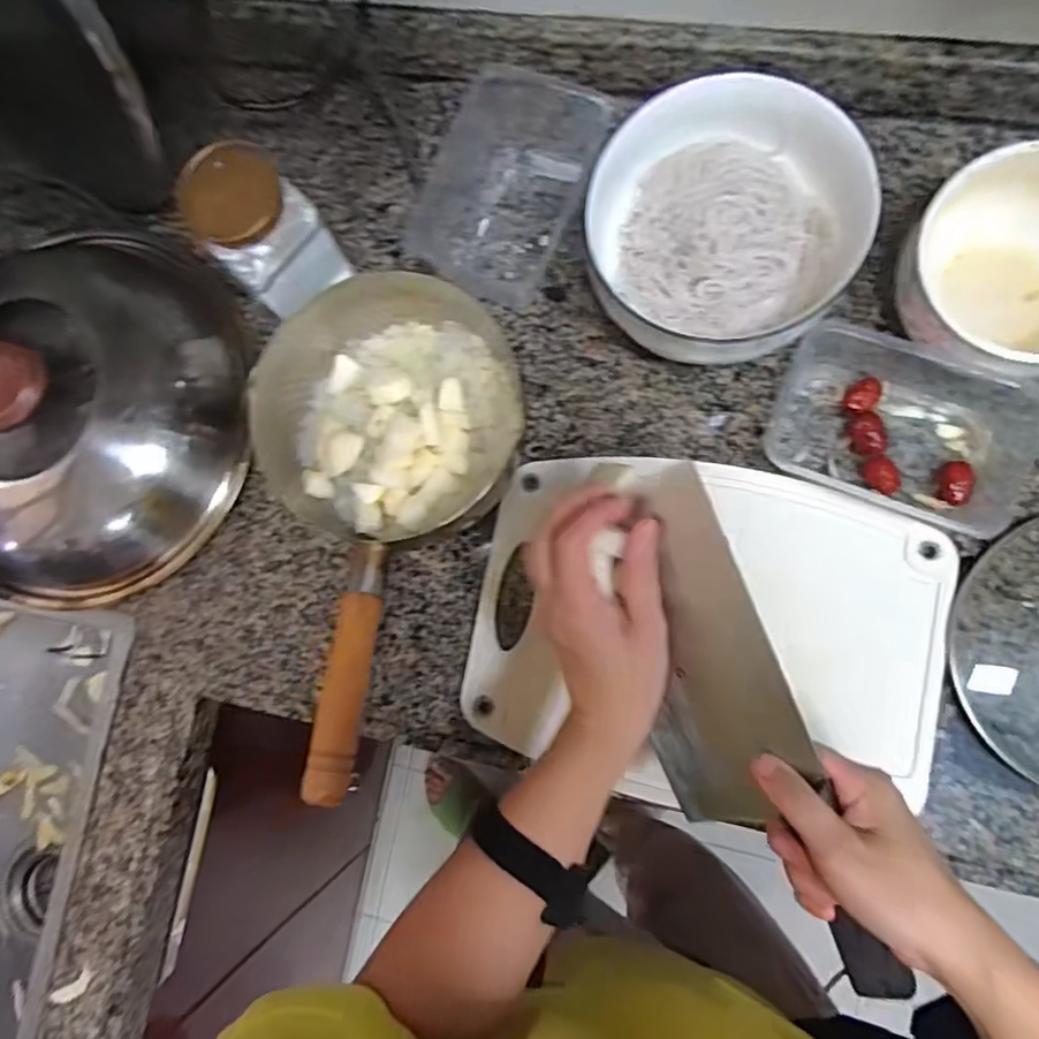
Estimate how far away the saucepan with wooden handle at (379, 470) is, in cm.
49.8
